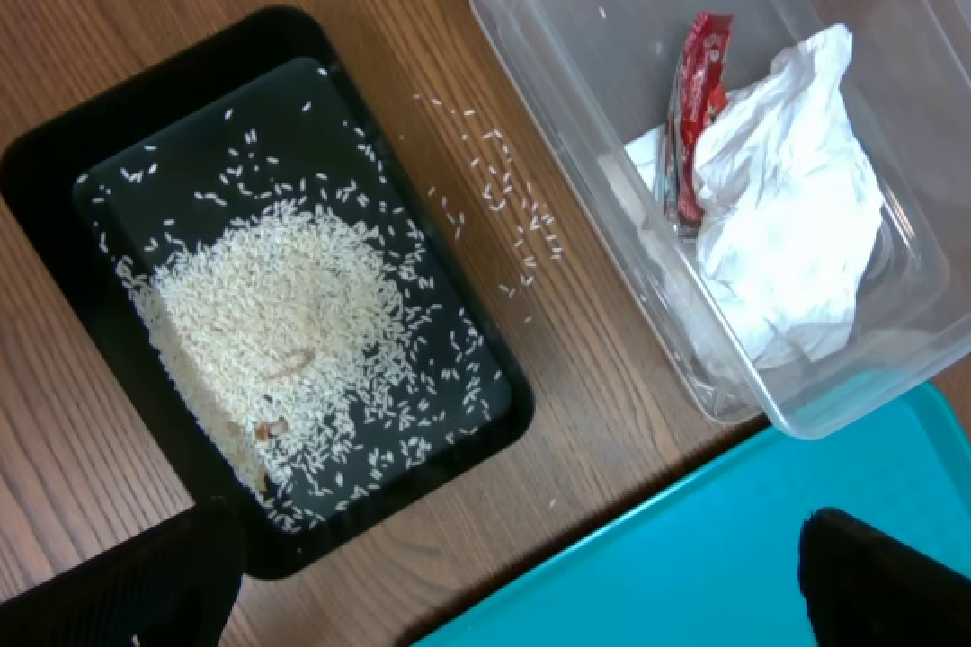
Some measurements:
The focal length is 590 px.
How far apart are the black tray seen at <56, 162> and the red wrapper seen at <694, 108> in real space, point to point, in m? Approximately 0.36 meters.
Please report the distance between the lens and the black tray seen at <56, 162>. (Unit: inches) Approximately 13 inches.
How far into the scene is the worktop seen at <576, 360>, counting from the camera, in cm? Approximately 36 centimeters.
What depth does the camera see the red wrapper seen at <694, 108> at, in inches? Approximately 13 inches.
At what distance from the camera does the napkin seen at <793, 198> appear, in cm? Approximately 33 centimeters.
